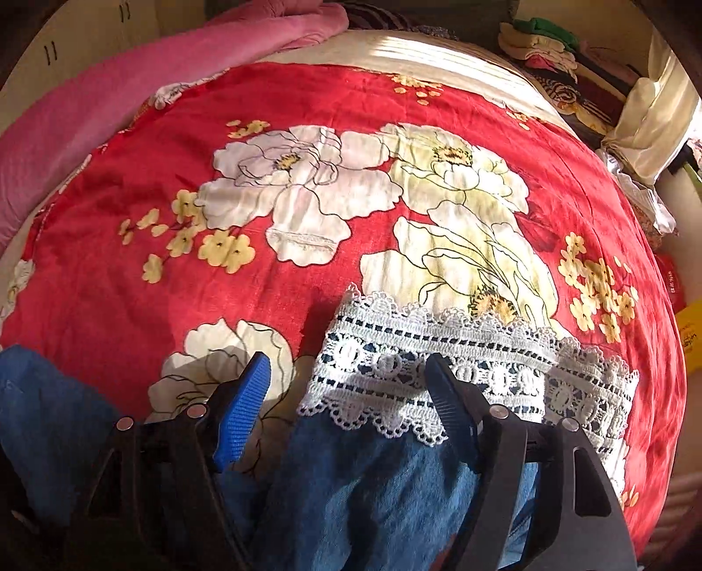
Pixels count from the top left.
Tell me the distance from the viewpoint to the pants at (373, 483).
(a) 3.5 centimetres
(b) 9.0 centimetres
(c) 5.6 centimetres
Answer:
b
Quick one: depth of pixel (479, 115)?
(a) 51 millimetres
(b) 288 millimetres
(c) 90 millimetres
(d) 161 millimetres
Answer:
b
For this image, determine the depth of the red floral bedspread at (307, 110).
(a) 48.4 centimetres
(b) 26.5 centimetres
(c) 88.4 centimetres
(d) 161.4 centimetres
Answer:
b
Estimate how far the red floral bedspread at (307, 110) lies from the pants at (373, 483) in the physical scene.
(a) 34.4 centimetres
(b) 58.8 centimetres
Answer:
a
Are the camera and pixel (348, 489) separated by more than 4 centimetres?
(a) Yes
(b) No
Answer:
a
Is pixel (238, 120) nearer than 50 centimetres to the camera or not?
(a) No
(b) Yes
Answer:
b
